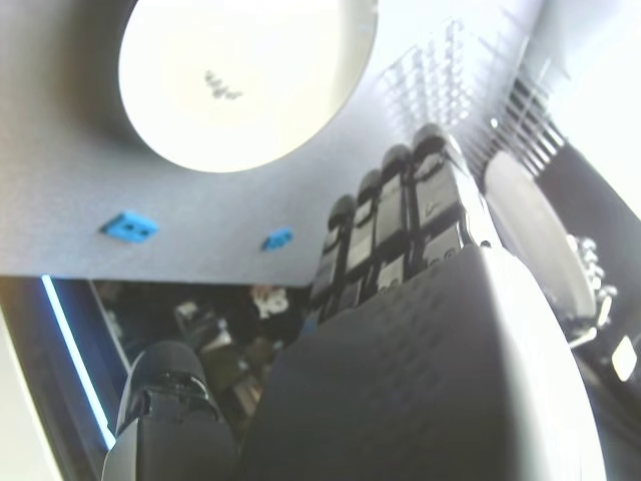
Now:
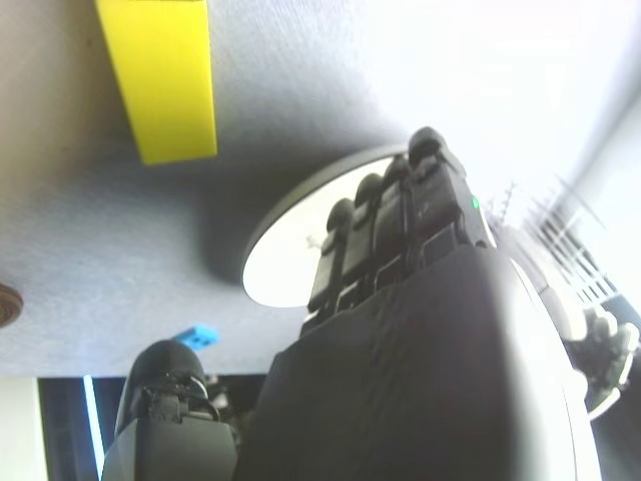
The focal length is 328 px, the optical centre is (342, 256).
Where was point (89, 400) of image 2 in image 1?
[62, 323]
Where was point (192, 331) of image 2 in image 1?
[121, 216]
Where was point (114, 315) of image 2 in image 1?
[13, 187]
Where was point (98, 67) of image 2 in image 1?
out of view
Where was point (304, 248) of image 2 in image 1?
[210, 95]
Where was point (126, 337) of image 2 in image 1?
[44, 221]
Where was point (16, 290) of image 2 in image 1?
out of view
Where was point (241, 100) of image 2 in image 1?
out of view
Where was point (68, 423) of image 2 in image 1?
[43, 344]
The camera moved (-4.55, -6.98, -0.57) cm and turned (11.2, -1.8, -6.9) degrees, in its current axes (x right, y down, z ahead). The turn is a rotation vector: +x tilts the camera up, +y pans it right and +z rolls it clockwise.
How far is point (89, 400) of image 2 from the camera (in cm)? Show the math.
Match in image 1: (62, 323)
Lens distortion: small
Without the rotation = (62, 323) rotated by (-11.2, 1.8, 6.9) degrees = (56, 355)
Disparity in y = 355 - 400 = -45 px
Pixels from centre = 355 - 256 = 99 px
Depth = (focal length · move down - pixels from centre · move ahead) / disparity = (328 · (-6.98) - 99 · (-0.57)) / (-45) = (-2289.44 - (-56.43)) / (-45) = -2233.01 / (-45) = 49.6 cm
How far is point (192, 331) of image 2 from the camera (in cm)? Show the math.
Match in image 1: (121, 216)
Lens distortion: small
Without the rotation = (121, 216) rotated by (-11.2, 1.8, 6.9) degrees = (141, 256)
Disparity in y = 256 - 331 = -75 px
Pixels from centre = 256 - 256 = 0 px
Depth = (focal length · move down - pixels from centre · move ahead) / disparity = (328 · (-6.98) - 0 · (-0.57)) / (-75) = (-2289.44 - 0) / (-75) = -2289.44 / (-75) = 30.5 cm
